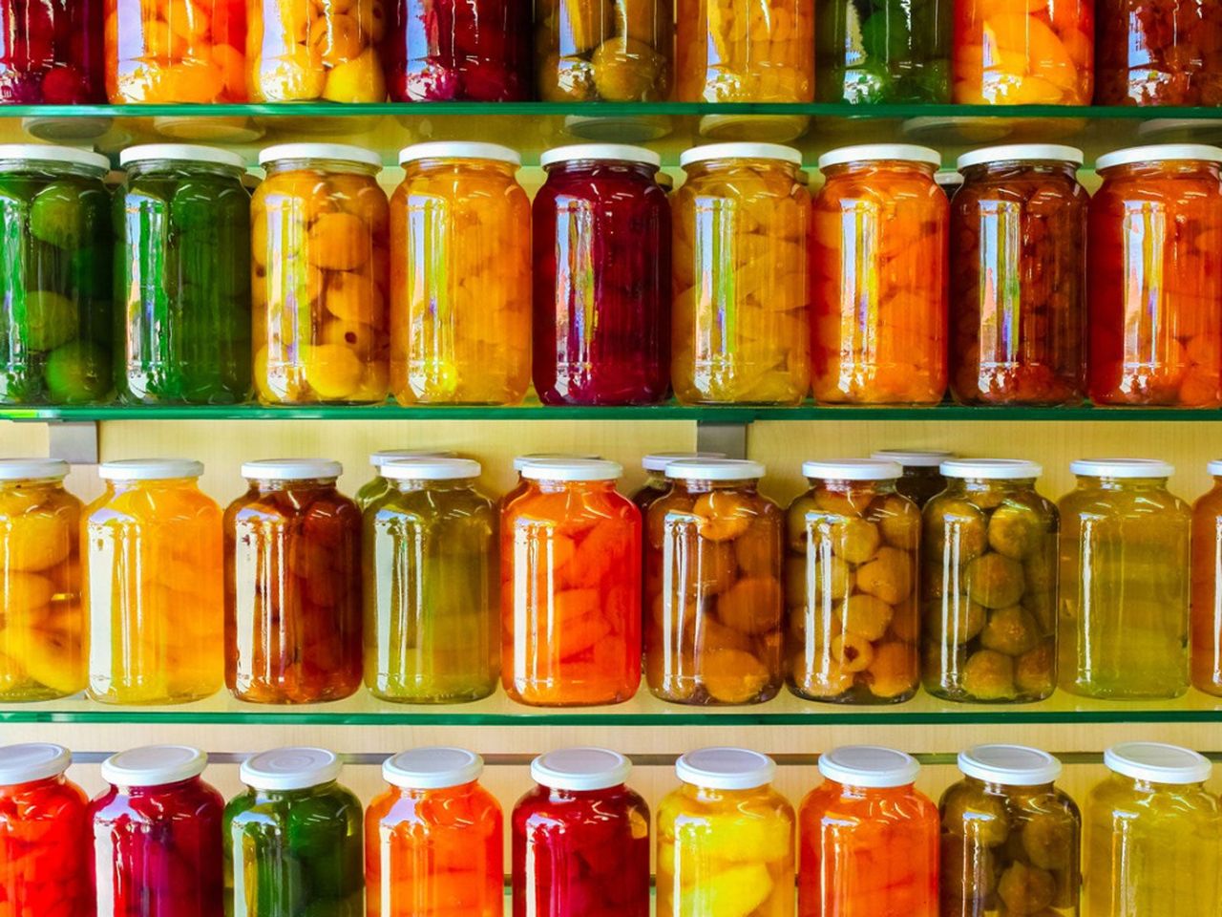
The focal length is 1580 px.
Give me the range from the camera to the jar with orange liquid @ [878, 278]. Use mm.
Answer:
1048
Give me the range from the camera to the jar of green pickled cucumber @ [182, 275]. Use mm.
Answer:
1042
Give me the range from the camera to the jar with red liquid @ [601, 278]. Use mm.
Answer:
1043
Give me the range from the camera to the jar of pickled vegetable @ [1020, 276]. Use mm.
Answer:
1047
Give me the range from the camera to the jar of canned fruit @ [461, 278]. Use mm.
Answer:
1045
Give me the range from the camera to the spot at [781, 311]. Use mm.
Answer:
1055
